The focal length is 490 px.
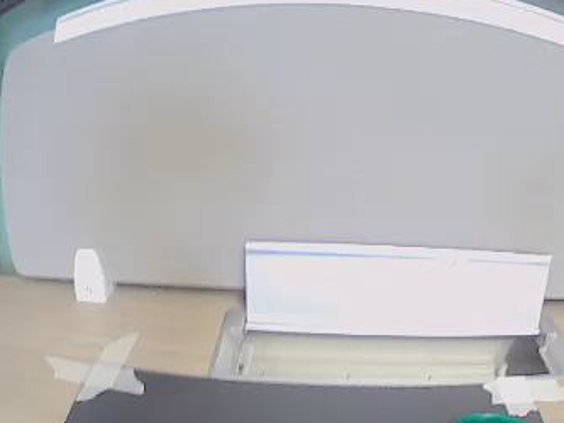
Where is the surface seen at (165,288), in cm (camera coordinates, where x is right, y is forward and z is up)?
(-13.4, 52.2, -8.3)

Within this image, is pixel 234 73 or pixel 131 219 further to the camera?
pixel 131 219

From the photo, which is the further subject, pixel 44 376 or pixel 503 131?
pixel 503 131

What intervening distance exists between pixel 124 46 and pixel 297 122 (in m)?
0.200

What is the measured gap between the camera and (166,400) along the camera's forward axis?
351 millimetres

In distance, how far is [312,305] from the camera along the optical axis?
1.529 feet

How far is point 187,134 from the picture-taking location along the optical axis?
44.0cm

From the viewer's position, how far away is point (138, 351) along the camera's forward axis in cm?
41.3

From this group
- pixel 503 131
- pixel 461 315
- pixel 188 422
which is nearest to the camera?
pixel 188 422

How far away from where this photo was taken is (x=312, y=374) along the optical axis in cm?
44.3

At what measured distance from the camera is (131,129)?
441 millimetres

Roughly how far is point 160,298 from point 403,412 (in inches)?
11.33

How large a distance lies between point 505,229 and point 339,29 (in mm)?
257

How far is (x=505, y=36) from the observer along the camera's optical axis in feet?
1.225

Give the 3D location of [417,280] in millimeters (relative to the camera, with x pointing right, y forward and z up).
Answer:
(130, 452, -65)

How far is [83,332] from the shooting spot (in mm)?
438

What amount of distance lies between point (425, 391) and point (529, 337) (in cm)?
17.1

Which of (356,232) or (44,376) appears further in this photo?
(356,232)

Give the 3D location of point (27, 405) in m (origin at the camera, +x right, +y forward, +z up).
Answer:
(-0.242, 0.322, -0.159)

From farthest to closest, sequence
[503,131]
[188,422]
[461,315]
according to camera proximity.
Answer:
[461,315]
[503,131]
[188,422]

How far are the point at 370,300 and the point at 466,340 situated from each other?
4.53 inches

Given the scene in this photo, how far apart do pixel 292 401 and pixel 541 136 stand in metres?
0.339

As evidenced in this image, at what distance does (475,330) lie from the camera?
456mm
